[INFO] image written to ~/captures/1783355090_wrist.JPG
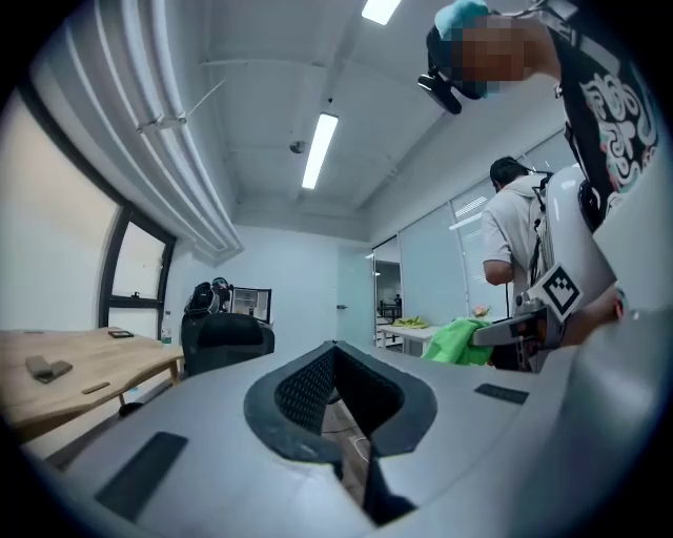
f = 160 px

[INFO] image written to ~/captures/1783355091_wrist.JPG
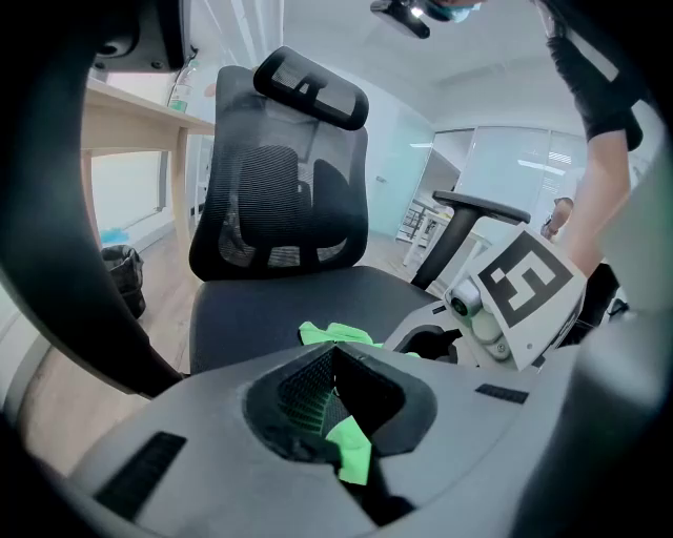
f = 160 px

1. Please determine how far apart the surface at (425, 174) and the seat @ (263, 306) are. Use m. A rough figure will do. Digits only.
3.5
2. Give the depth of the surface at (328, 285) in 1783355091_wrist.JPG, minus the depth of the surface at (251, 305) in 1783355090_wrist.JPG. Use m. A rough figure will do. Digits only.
-1.9
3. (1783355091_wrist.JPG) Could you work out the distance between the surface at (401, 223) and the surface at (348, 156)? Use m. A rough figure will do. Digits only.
2.9
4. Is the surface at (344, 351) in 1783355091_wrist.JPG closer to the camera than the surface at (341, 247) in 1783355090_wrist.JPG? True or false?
true
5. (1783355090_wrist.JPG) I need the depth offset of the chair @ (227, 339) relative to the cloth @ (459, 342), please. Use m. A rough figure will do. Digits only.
0.5
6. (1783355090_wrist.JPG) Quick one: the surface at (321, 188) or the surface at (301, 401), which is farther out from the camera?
surface at (321, 188)
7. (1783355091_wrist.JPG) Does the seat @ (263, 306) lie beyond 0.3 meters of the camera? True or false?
false
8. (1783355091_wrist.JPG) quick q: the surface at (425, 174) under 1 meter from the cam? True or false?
false
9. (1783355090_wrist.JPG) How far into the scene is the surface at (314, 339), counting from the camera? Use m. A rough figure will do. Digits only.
2.8
